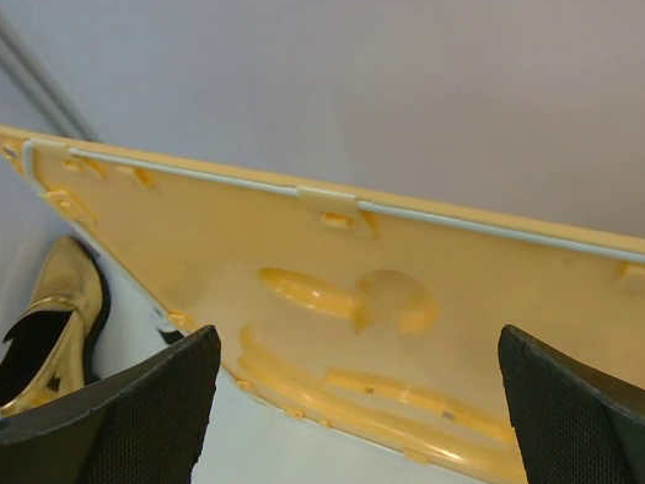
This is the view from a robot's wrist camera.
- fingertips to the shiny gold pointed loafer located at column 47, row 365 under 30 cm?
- no
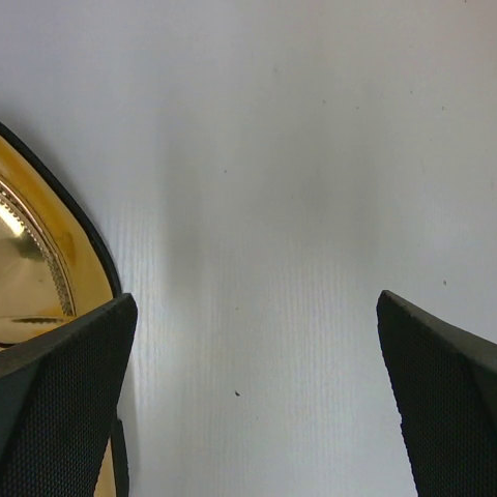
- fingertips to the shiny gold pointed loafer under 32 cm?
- yes
